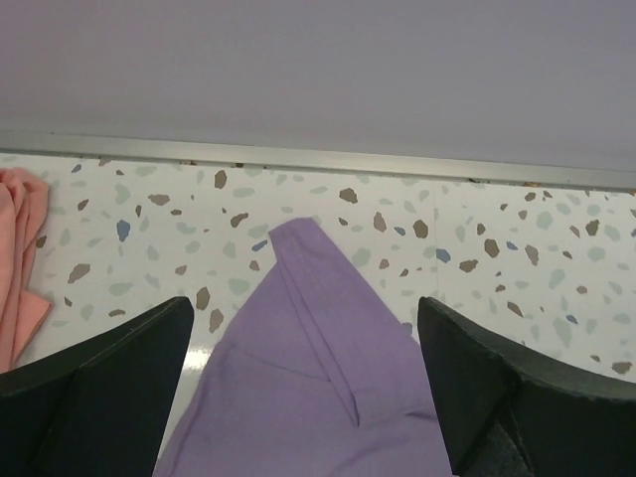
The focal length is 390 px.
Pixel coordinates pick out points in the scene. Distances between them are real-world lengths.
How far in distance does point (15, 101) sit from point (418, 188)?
0.390 metres

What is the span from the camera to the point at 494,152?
1.302 ft

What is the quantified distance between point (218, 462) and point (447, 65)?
1.175 feet

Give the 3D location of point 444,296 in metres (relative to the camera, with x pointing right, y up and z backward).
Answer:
(0.111, -0.051, -0.358)

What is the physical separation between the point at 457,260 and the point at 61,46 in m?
0.374

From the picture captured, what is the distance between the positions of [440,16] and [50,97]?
0.337 metres

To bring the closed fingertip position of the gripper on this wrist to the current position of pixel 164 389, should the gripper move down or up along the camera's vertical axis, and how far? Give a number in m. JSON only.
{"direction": "down", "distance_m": 0.022}

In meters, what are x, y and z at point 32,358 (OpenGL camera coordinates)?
(-0.247, -0.099, -0.324)

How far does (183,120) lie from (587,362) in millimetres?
435

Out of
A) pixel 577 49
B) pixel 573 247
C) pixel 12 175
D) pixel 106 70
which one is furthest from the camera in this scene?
pixel 573 247

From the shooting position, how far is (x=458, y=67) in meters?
0.293

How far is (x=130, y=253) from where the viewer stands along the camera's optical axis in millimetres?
357

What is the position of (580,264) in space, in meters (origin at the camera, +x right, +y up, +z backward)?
(0.250, -0.023, -0.374)

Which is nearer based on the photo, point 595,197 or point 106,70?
point 106,70

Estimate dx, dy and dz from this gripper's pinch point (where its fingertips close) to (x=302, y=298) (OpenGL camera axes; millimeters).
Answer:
(-12, -27, -202)

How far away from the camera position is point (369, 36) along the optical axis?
27.0 centimetres

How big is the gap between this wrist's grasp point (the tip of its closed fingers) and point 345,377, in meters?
0.206

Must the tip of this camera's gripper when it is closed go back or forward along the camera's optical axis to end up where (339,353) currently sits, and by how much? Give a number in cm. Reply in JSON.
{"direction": "forward", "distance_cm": 18.9}

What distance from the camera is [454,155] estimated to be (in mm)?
402

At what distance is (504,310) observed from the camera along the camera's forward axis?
1.167ft

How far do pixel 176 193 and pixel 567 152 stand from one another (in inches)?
15.67

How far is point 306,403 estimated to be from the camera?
0.323 meters

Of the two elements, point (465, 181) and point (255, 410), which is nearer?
point (255, 410)

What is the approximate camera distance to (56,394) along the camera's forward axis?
2.83 inches

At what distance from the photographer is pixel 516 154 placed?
15.71 inches

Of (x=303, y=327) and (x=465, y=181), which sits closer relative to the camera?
(x=303, y=327)

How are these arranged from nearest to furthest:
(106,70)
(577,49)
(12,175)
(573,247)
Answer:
1. (577,49)
2. (106,70)
3. (12,175)
4. (573,247)
